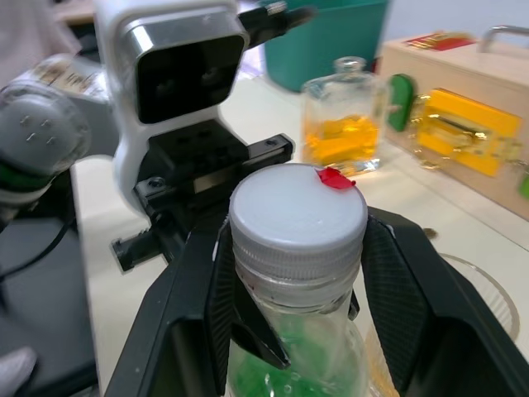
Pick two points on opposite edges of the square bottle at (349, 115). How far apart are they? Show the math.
Physical span ~ 10.3 cm
Endpoints: (302, 115), (385, 115)
Apparent span = 385 - 302 = 83 px
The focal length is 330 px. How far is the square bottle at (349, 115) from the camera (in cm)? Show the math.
Depth = focal length * physical span / apparent span = 330 * 10.3 / 83 = 41.0 cm
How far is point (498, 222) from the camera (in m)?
0.351
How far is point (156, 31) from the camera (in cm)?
10.1
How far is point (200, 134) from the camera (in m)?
0.147
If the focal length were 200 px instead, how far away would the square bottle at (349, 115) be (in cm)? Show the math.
Depth = focal length * physical span / apparent span = 200 * 10.3 / 83 = 24.8 cm
